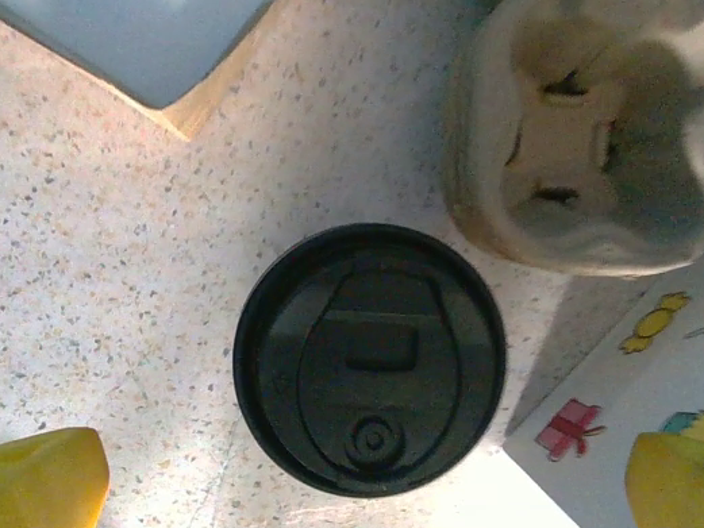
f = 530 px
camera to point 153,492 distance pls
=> It's 25.3 centimetres away.
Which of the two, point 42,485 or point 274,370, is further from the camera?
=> That's point 274,370.
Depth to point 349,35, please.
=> Depth: 25.2 centimetres.
